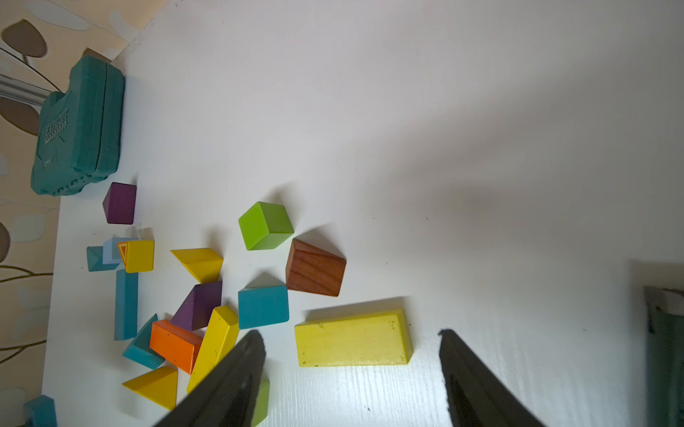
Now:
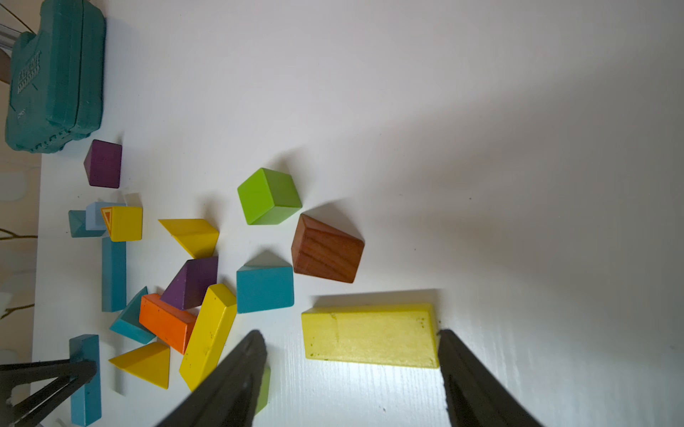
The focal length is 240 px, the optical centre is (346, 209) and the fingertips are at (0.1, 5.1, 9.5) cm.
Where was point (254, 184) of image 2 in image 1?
[252, 215]
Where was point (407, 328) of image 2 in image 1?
[381, 331]
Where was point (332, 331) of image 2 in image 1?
[320, 339]
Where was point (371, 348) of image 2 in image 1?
[353, 351]
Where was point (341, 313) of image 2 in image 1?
[328, 322]
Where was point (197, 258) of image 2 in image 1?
[203, 282]
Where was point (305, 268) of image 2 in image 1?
[296, 285]
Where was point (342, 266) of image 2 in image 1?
[328, 281]
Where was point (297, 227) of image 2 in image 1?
[290, 250]
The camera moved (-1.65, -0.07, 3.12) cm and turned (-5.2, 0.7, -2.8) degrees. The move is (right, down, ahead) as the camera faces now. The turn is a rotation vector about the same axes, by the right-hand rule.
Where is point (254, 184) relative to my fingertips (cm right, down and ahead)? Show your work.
In image 1: (252, 215)
Lens distortion: small
Without the rotation = (252, 215) rotated by (5.2, -0.7, 2.8) degrees = (249, 188)
Shift in x = 249 - 254 = -5 px, too small to triangulate
Depth by eye ~ 17.3 cm
Right of the camera = (x - centre x) * depth / focal length = (254 - 346) * 17.3 / 240 = -6.6 cm
Down from the camera = (y - centre y) * depth / focal length = (184 - 209) * 17.3 / 240 = -1.8 cm
Offset = (right, down, depth) - fingertips = (-6.6, -1.8, 17.3) - (0.1, 5.1, 9.5) = (-6.7, -6.9, 7.8) cm
Between the fingers? no
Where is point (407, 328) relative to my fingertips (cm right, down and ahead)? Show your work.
In image 1: (381, 331)
Lens distortion: small
Without the rotation = (381, 331) rotated by (5.2, -0.7, 2.8) degrees = (371, 306)
Shift in x = 371 - 407 = -36 px
Pixels from centre = 371 - 346 = 25 px
Depth = (focal length * move right - pixels from centre * move ahead) / shift = (240 * (-1.65) - 25 * 3.12) / (-36) = (-396 - 78) / (-36) = -474 / (-36) = 13.2 cm
Right of the camera ~ 3.3 cm
Down from the camera ~ 6.1 cm
Offset = (right, down, depth) - fingertips = (3.3, 6.1, 13.2) - (0.1, 5.1, 9.5) = (3.2, 1.0, 3.7) cm
Between the fingers? no
